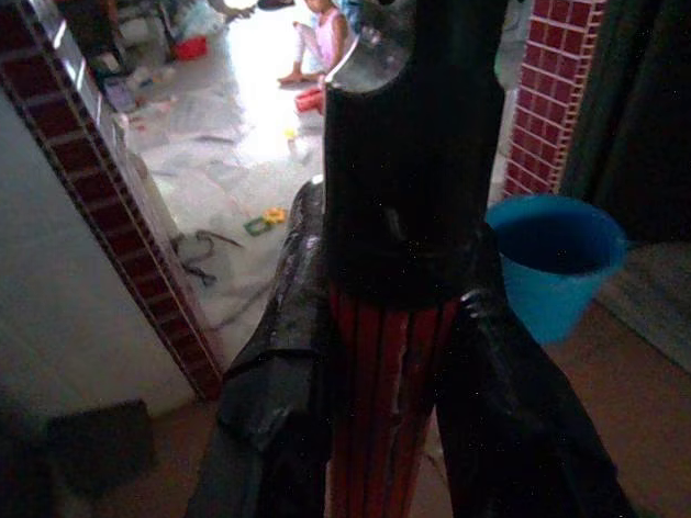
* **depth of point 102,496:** 32.6 in
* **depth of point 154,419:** 36.5 in
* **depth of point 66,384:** 31.7 in
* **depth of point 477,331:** 2.6 in
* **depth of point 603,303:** 40.1 in
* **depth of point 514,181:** 45.6 in
